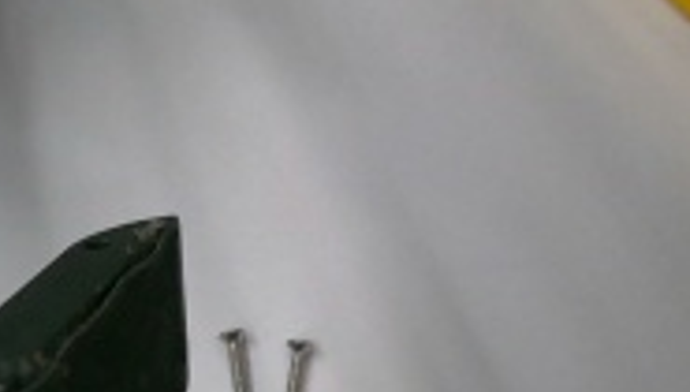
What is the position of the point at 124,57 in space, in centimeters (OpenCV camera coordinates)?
(-7.2, -4.6, 27.6)

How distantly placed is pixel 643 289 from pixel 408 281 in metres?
0.060

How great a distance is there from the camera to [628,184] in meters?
0.216

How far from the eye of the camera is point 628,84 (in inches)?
9.25

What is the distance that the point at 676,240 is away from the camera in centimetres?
20.4

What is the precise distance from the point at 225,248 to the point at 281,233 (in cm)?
1.6

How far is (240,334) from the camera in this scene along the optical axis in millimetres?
212

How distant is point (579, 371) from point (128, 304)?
0.137m

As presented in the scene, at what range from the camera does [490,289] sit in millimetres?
207

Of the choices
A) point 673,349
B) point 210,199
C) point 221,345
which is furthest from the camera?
point 210,199

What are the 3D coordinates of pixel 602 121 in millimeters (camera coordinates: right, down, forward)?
(75, -21, 229)

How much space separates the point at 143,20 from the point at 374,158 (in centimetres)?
10.3

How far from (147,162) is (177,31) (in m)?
0.054

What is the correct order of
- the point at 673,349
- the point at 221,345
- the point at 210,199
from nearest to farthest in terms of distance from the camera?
the point at 673,349 < the point at 221,345 < the point at 210,199

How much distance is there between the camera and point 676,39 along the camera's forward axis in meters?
0.240

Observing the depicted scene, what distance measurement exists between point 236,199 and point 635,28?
133 millimetres

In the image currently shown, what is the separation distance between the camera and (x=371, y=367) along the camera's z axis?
20.1 centimetres

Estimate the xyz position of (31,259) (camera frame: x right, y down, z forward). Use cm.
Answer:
(-8.8, 1.8, 23.7)

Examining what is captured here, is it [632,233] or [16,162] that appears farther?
[16,162]

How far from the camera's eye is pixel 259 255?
0.225 m

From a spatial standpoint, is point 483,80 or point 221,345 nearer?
point 221,345

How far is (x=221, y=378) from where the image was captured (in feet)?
0.681
